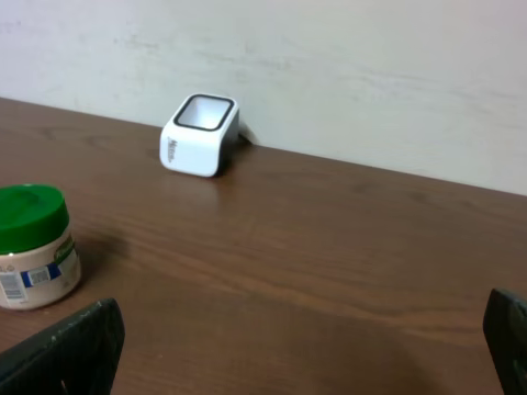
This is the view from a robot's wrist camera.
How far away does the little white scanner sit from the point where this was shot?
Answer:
48.7cm.
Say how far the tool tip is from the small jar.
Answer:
25.9cm.
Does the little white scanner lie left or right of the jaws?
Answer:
Left.
